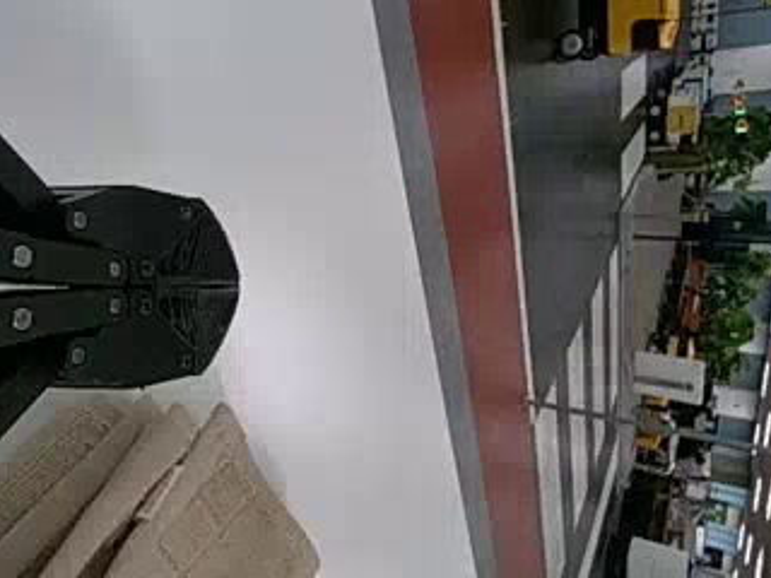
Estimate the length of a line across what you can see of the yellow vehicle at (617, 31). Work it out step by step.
Physical size: about 69.4 cm
Edge pixels: (569, 31), (678, 31)
Size in pixels = 678 - 569 = 109 px
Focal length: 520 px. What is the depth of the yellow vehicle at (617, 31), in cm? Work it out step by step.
Depth = focal length * physical size / size in pixels = 520 * 69.4 / 109 = 331.1 cm
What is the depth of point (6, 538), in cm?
21.1
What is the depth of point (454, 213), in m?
2.52
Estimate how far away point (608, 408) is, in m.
6.43
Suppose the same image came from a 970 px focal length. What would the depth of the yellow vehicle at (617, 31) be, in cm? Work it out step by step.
Depth = focal length * physical size / size in pixels = 970 * 69.4 / 109 = 617.6 cm
